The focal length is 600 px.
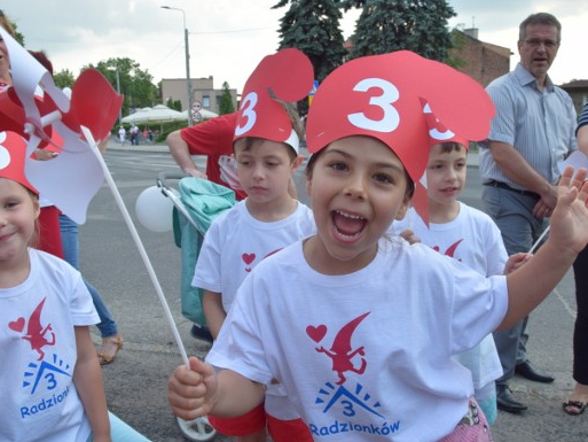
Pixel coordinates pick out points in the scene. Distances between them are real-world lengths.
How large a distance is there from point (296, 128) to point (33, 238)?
1137 millimetres

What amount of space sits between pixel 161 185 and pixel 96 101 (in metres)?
1.76

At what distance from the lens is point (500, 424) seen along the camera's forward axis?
10.6 ft

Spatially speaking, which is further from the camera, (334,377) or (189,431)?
(189,431)

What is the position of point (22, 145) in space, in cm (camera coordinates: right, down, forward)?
(-87, -24, 195)

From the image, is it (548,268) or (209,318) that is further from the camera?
(209,318)

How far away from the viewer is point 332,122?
1.52 meters

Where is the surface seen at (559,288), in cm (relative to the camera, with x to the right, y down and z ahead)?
(246, 62, 553)

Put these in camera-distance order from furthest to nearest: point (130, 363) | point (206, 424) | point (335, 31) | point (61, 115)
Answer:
point (335, 31)
point (130, 363)
point (206, 424)
point (61, 115)

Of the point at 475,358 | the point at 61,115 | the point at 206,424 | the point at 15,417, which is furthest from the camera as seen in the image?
the point at 206,424

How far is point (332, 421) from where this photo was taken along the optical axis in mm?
1601

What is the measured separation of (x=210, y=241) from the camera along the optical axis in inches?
99.4

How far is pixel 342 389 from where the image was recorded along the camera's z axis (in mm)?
1562

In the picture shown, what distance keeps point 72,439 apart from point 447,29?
26907mm

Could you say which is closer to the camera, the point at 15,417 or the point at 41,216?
the point at 15,417

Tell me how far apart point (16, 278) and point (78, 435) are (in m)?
0.55

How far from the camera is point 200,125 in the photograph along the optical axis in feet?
11.3

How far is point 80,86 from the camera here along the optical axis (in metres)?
1.36

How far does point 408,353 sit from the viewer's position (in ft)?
4.96

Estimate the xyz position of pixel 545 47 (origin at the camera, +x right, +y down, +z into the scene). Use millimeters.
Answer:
(1506, -1038, 3615)

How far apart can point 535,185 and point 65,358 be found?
263cm

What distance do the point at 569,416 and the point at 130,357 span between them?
9.06ft

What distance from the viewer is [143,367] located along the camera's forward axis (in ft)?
13.0
